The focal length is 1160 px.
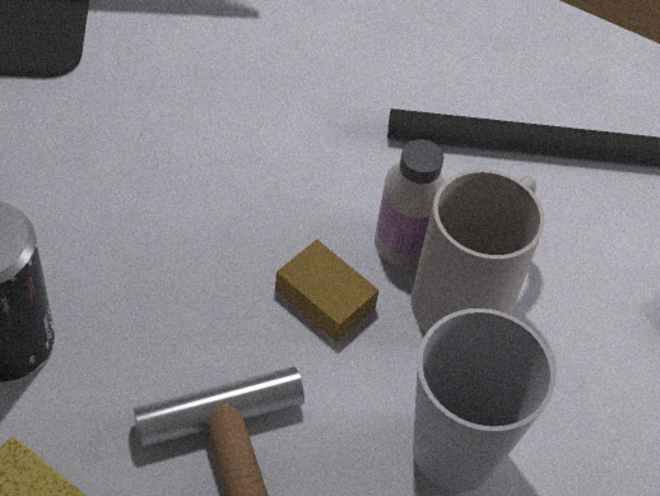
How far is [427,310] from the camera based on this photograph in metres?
0.831

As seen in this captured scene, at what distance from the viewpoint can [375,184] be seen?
92.7 cm

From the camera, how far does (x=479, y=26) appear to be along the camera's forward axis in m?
1.044

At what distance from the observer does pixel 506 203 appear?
32.04 inches

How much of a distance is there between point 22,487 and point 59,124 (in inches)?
12.69

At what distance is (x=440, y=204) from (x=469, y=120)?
0.165 m

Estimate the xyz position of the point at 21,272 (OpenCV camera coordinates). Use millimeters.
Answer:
(-186, 14, 716)

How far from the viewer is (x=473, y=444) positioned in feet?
2.301

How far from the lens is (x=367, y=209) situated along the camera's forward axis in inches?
35.87

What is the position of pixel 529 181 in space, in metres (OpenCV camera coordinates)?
(0.141, -0.047, 0.815)

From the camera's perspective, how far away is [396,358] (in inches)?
32.87

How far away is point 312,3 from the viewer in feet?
3.422

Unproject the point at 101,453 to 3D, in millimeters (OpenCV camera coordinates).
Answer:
(-149, 134, 776)

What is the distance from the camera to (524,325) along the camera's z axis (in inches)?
28.52
